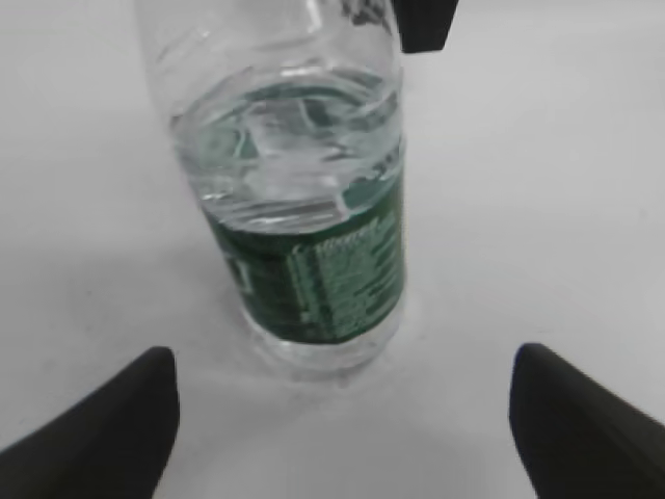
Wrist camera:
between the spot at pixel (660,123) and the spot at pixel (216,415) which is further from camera spot at pixel (660,123)
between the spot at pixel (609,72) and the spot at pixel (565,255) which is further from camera spot at pixel (609,72)
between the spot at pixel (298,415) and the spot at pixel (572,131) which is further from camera spot at pixel (572,131)
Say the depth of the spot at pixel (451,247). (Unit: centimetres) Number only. 21
